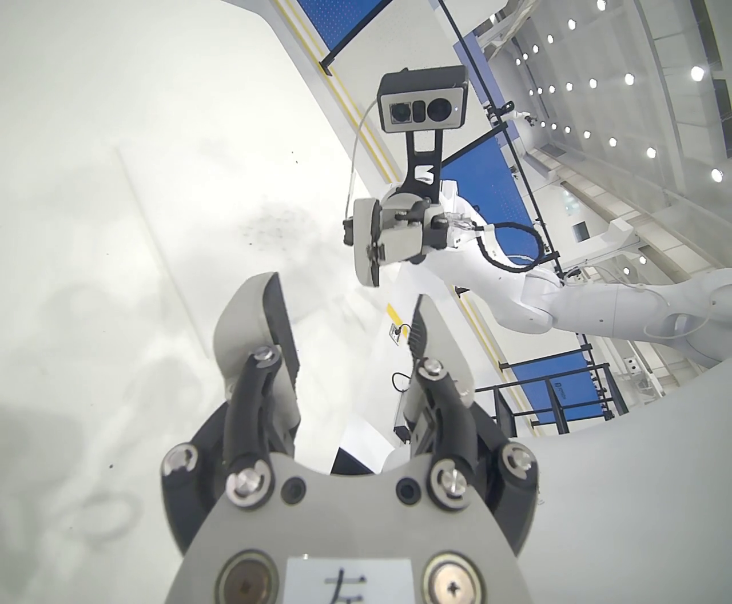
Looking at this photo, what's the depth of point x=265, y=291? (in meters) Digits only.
0.102

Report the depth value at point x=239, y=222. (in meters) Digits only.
0.301

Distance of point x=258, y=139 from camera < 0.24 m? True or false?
False

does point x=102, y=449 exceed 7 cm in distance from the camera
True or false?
True

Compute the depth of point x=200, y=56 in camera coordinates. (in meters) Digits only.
0.328

